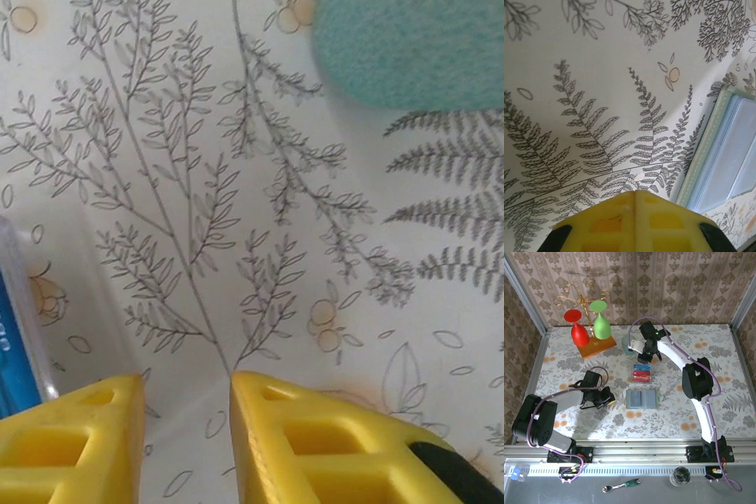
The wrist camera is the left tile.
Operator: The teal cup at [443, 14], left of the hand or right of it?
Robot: Right.
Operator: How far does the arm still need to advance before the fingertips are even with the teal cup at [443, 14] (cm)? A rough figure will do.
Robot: Approx. 3 centimeters.
